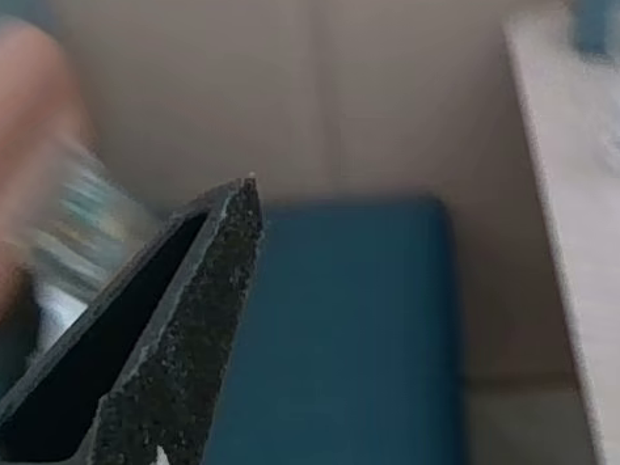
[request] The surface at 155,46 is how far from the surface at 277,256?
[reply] 1.1ft.
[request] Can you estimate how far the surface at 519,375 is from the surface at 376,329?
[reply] 2.0ft.
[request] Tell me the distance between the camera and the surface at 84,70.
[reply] 4.2ft.
